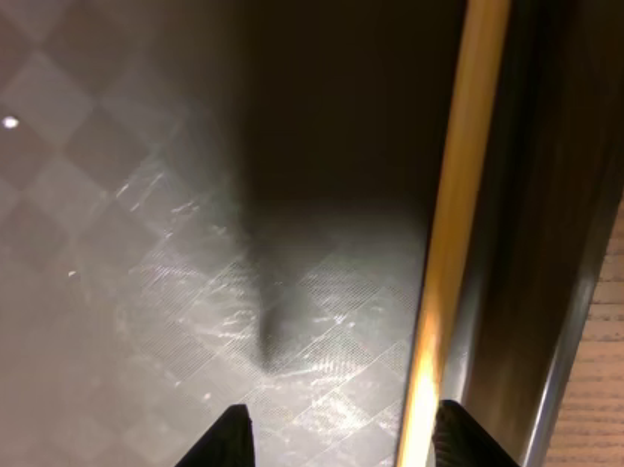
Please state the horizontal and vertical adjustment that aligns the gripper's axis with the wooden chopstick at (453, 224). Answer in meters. 0.020 meters right, 0.040 meters up
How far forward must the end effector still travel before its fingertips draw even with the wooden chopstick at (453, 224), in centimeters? 1.6 centimeters
